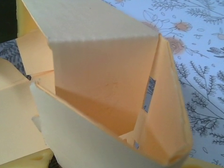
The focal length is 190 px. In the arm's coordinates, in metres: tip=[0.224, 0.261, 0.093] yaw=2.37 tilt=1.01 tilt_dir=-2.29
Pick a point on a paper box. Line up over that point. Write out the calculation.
Paper box: pixel (102, 66)
Going straight down, the gripper lands at: (101, 156)
Error right in the image ≈ 0.004 m
Error up in the image ≈ 0.029 m
Image right, in the arm's axes = (cos(yaw), sin(yaw)) = (cos(2.37), sin(2.37)) = (-0.717, 0.697)
Image up, in the arm's axes = (-sin(yaw), cos(yaw)) = (-0.697, -0.717)
Move = error right × image right + error up × image up = 0.004 × (-0.717, 0.697) + 0.029 × (-0.697, -0.717) = (-0.023, -0.018) m
Target = tip + move = (0.224, 0.261) + (-0.023, -0.018) = (0.201, 0.243) m
Length of the move = √((-0.023)² + (-0.018)²) = 0.029 m
Lined up to begin with (within 0.02 m)? 0.029 ≥ 0.02, so no
